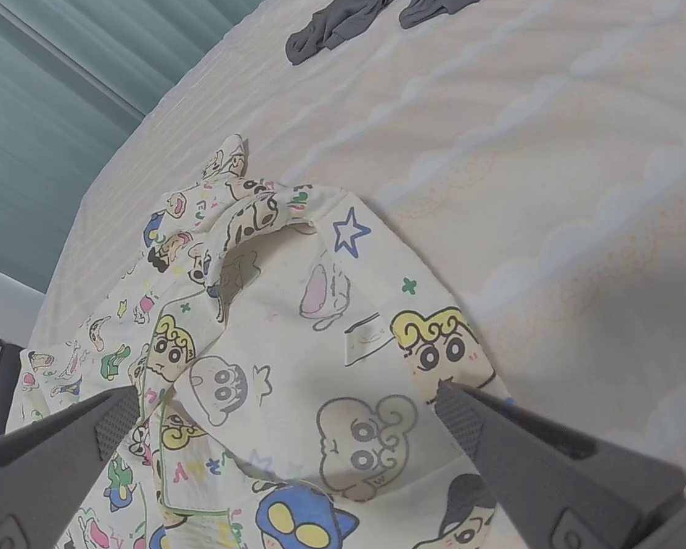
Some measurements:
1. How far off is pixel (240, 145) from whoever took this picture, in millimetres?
310 millimetres
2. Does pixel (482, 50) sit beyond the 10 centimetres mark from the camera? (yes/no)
Yes
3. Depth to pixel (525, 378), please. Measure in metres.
0.11 metres
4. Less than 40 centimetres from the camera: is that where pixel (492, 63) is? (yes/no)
Yes
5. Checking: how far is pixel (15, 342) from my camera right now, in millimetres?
1406 millimetres
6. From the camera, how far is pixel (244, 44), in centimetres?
57 centimetres
